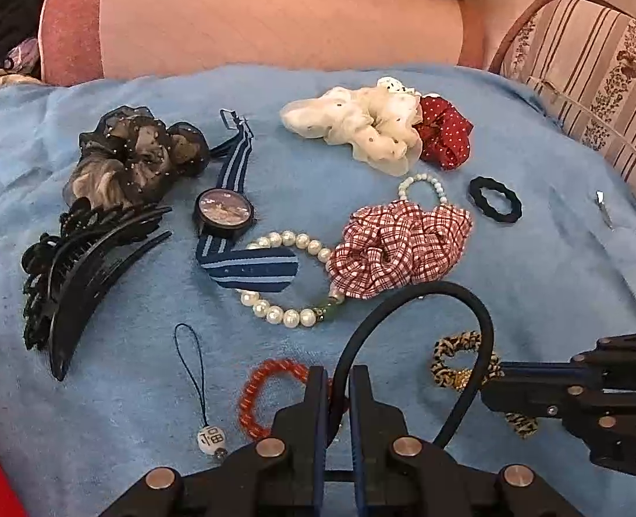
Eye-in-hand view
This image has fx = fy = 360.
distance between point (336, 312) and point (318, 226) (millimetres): 69
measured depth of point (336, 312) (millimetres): 199
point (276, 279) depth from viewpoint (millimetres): 158
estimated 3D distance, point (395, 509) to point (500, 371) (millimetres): 121
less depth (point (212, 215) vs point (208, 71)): point (212, 215)
